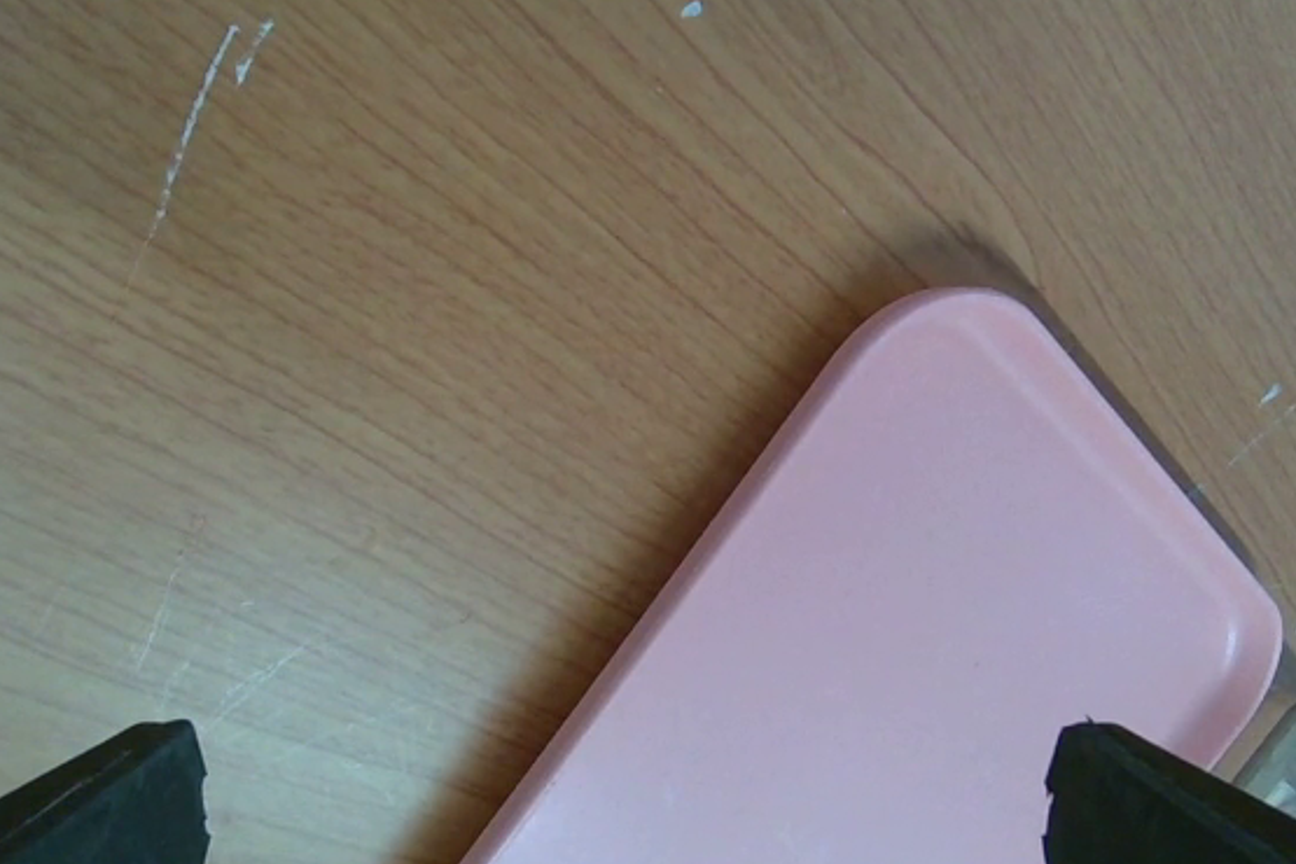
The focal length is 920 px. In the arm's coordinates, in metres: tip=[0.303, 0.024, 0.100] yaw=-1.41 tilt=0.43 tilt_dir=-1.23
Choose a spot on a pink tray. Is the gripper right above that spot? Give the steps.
Pink tray: at (785, 809)
Spot straight below the gripper: (434, 485)
Error right in the picture ≈ 0.082 m
Error up in the picture ≈ -0.105 m
Picture right, in the arm's axes = (cos(yaw), sin(yaw)) = (cos(-1.41), sin(-1.41)) = (0.160, -0.987)
Picture up, in the arm's axes = (-sin(yaw), cos(yaw)) = (0.987, 0.160)
Move = error right × picture right + error up × picture up = 0.082 × (0.160, -0.987) + (-0.105) × (0.987, 0.160) = (-0.091, -0.098) m
New position = tip + move = (0.303, 0.024) + (-0.091, -0.098) = (0.212, -0.074) m
Length of the move = √((-0.091)² + (-0.098)²) = 0.134 m
Lined up (within 0.02 m)? 0.134 ≥ 0.02, so no
